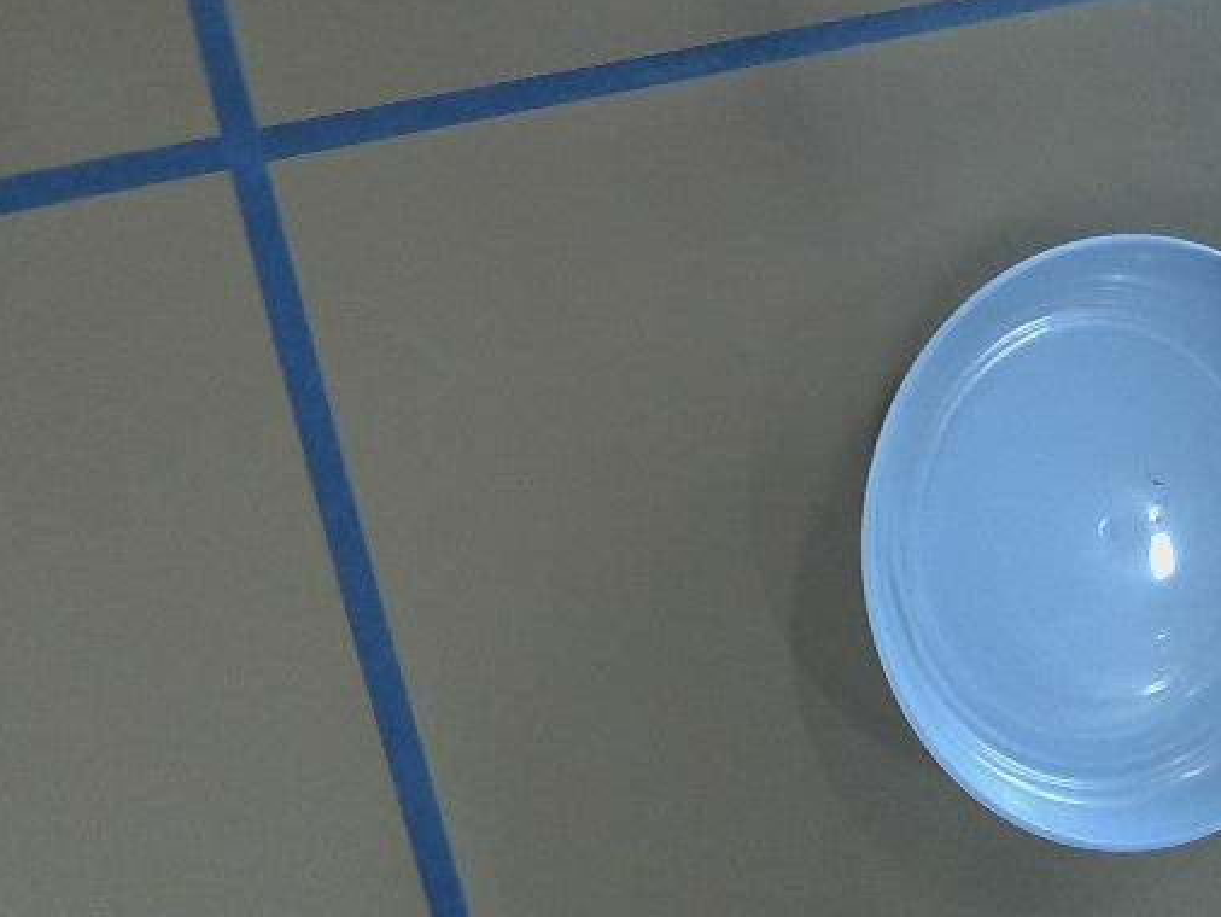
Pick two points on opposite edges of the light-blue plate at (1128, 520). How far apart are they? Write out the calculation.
True span ~ 20.3 cm
Edges: (1126, 235), (1126, 848)
Span in pixels = 848 - 235 = 613 px
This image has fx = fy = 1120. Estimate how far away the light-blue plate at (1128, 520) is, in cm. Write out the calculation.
Depth = focal length * true span / span in pixels = 1120 * 20.3 / 613 = 37.1 cm
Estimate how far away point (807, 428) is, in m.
0.377
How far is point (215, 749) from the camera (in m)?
0.324
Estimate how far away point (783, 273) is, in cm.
37.6
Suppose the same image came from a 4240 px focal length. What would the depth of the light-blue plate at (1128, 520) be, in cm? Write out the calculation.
Depth = focal length * true span / span in pixels = 4240 * 20.3 / 613 = 140.4 cm
